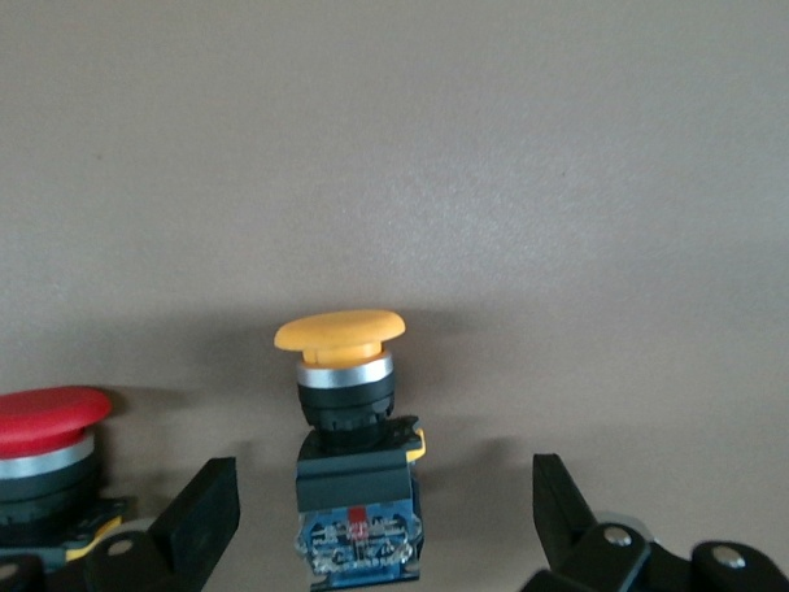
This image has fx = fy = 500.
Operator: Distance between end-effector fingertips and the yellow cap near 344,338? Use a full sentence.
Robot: The gap between the jaw tips and the yellow cap near 344,338 is about 46 millimeters.
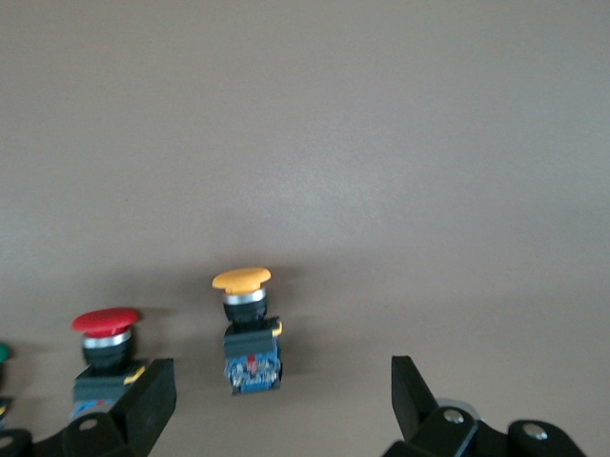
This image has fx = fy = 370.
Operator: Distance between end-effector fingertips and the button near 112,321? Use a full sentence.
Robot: The gap between the jaw tips and the button near 112,321 is about 142 millimeters.
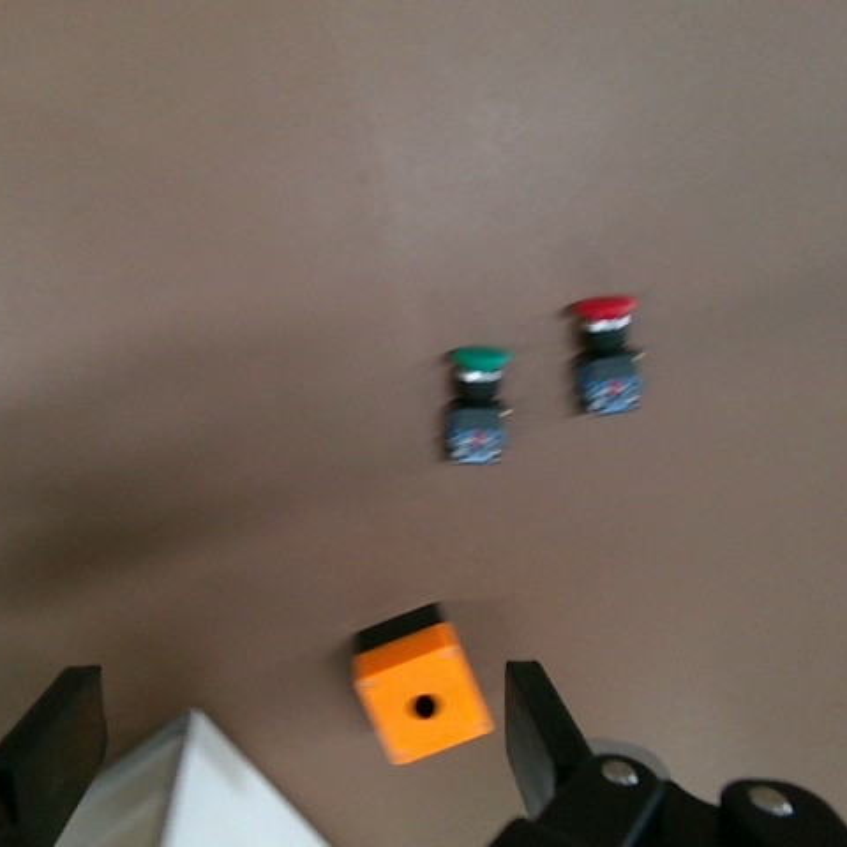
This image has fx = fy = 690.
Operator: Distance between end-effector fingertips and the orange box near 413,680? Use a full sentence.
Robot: The gap between the jaw tips and the orange box near 413,680 is about 340 millimeters.
